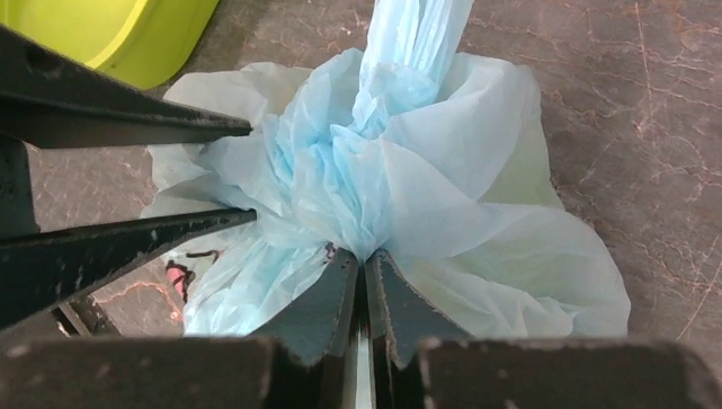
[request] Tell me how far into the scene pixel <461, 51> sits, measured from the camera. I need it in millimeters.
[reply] Around 322 millimeters.
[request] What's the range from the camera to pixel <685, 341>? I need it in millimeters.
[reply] The camera is 250 millimeters from pixel <685, 341>.
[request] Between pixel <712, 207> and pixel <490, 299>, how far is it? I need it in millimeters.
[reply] Roughly 178 millimeters.
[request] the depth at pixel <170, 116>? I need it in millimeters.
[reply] Depth: 157 millimeters.
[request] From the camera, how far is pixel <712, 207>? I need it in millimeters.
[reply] The depth is 256 millimeters.
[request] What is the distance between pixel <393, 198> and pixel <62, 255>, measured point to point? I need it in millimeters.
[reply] 89 millimeters
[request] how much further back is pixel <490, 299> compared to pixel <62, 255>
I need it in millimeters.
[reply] Close to 35 millimeters.
